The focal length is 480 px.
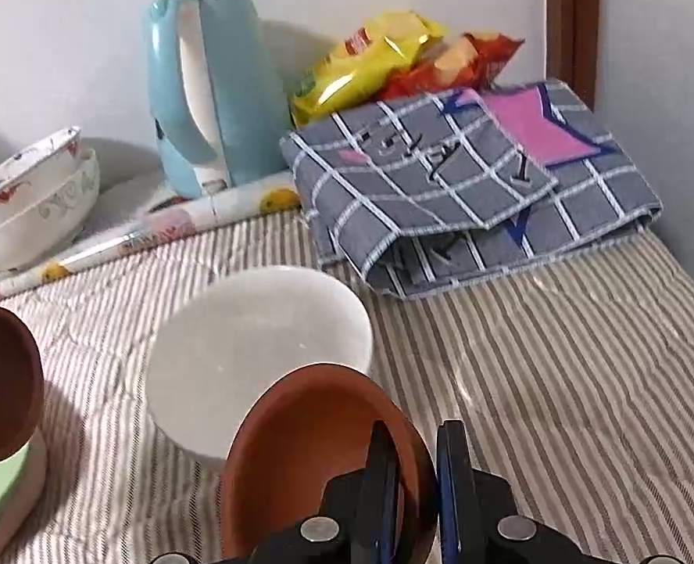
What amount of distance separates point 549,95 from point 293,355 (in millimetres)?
325

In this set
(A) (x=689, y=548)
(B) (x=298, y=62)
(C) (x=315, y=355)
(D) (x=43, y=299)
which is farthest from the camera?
(B) (x=298, y=62)

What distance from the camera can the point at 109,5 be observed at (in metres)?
0.457

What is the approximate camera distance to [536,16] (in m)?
0.536

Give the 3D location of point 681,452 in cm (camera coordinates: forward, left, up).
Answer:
(20.4, -18.0, -9.2)

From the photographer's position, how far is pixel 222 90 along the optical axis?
410mm

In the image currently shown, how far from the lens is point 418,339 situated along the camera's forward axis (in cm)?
30.2

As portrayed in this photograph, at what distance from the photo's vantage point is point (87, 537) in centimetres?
23.3

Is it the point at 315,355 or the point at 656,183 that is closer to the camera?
the point at 315,355

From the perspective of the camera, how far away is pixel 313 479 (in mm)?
131

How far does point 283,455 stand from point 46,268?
0.423 metres

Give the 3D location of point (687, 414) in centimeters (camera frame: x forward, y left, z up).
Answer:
(22.0, -19.5, -7.5)

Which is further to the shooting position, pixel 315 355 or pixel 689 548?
pixel 315 355

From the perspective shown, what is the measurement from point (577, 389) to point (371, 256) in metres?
0.147

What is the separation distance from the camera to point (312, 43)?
21.06 inches

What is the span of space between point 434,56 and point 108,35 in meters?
0.390

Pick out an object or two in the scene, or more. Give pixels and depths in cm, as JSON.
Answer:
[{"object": "terracotta bowl", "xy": [307, 445], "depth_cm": 13.4}]

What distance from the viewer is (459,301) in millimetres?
320
